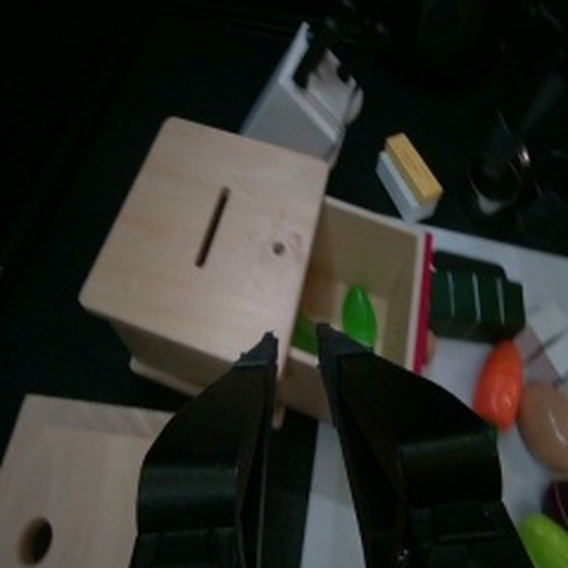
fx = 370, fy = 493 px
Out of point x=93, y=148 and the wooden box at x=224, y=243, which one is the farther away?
Point x=93, y=148
